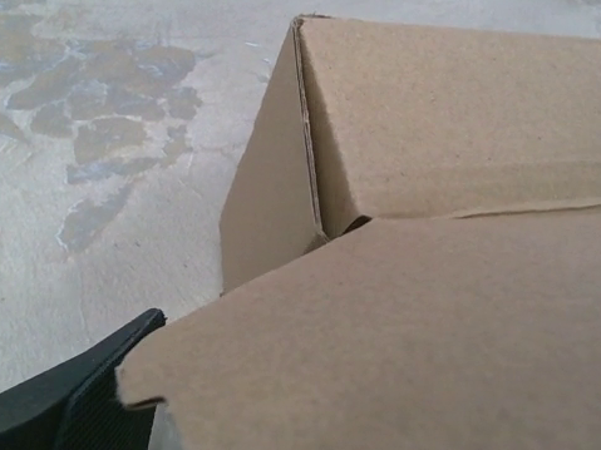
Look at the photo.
**Tell me which of the surface at column 309, row 303 and the surface at column 195, row 273 sits nearer to the lens.**
Should be the surface at column 309, row 303.

**Relative to the camera, is the surface at column 407, row 183 nearer than the surface at column 177, row 241?**
Yep.

**is the surface at column 80, row 97 closer than 10 cm to the camera**
Nope.

**In this image, which is closer: the surface at column 580, row 172 or the surface at column 69, row 310?**
The surface at column 580, row 172, I think.

**Between the surface at column 69, row 310 and the surface at column 407, row 183, what's the distance? Measure in cm.**
Just about 11.6 cm.

